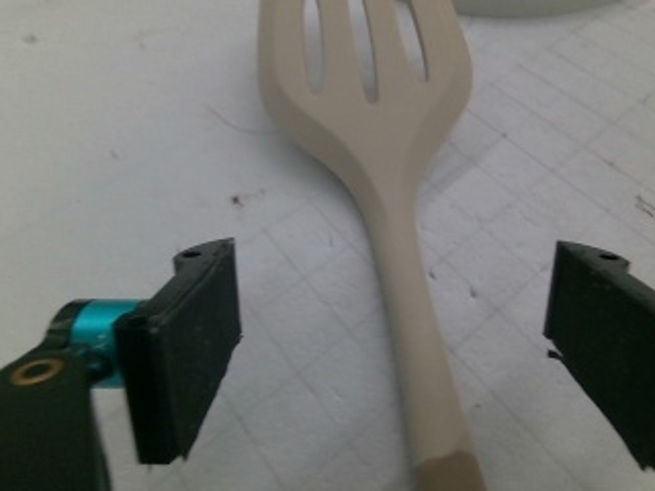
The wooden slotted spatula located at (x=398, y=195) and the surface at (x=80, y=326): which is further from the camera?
That's the wooden slotted spatula located at (x=398, y=195).
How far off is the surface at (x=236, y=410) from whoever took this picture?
5.0 inches or so.
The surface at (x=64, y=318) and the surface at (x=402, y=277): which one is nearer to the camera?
Going with the surface at (x=64, y=318).
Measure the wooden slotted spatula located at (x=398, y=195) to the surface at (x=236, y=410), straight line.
About 3.3 inches.
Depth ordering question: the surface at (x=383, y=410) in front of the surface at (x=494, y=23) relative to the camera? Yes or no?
yes
